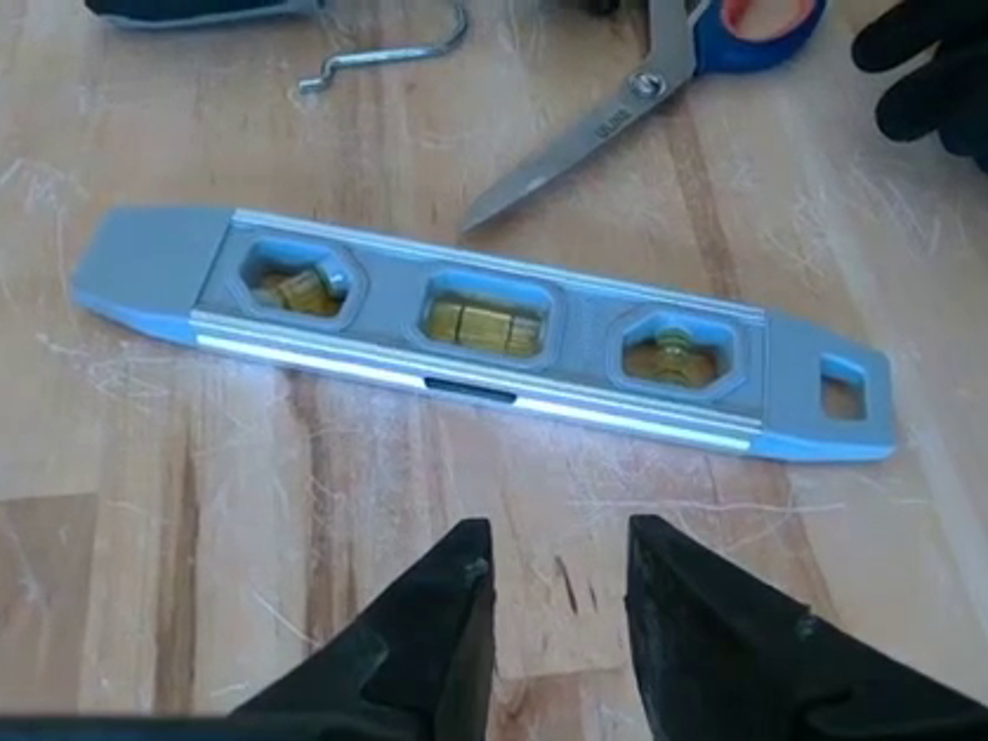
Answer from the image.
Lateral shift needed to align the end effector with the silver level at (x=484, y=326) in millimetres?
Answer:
12 mm to the left
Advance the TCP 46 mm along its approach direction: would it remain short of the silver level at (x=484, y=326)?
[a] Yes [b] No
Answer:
[a] Yes
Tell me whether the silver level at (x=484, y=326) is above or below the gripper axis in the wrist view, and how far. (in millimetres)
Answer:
5 mm up
